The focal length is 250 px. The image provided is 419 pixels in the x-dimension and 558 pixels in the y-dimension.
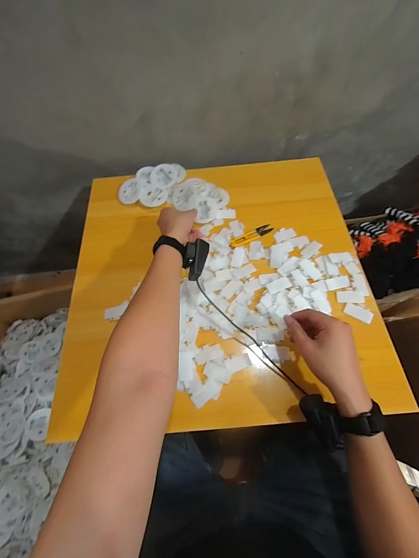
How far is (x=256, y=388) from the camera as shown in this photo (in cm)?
42.3

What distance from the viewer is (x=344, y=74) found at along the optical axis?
54.4 cm

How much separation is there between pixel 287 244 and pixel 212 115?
0.361 metres

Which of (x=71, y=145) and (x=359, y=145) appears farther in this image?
(x=359, y=145)

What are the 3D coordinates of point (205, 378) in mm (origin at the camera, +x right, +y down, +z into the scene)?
(-8, 171, 433)

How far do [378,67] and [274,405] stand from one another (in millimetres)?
713

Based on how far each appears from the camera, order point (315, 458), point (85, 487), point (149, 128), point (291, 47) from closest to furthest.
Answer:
1. point (85, 487)
2. point (315, 458)
3. point (291, 47)
4. point (149, 128)

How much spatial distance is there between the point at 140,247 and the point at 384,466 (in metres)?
0.545

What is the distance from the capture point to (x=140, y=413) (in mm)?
230

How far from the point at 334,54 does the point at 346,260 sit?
0.416 meters

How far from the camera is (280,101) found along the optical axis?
583mm

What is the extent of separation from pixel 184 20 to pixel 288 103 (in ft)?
0.873

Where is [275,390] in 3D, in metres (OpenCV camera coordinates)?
(0.108, 0.183, 0.417)

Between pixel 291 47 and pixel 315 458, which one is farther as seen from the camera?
pixel 291 47

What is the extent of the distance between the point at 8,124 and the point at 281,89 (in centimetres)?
64.2

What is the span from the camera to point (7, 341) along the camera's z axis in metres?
0.807

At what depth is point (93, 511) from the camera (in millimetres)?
178

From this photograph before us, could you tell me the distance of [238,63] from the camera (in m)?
0.524

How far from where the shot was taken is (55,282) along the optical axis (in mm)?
1148

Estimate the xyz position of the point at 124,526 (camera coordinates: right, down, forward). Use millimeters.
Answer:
(-60, 176, 180)

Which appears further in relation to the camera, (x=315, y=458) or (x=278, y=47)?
(x=278, y=47)

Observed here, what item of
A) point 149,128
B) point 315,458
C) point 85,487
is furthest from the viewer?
point 149,128

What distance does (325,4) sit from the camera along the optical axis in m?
0.451
